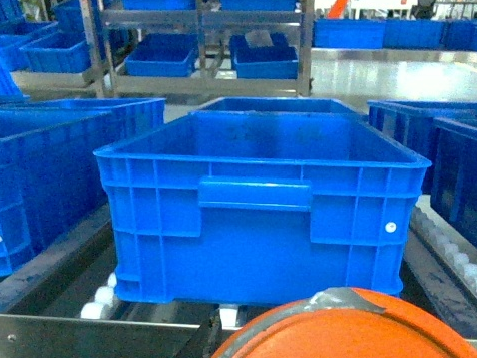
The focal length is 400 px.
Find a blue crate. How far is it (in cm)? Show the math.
Location: (239, 208)
Edge pixels: (110, 205), (410, 211)
Size in pixels = sqrt((410 - 110)**2 + (211 - 205)**2) = 300 px
Real size ~ 29.4 cm
Distance from the camera = focal length * real size / size in pixels = 400 * 29.4 / 300 = 39.2 cm
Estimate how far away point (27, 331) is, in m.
0.39
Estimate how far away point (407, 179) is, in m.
0.37
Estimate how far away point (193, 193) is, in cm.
38.5
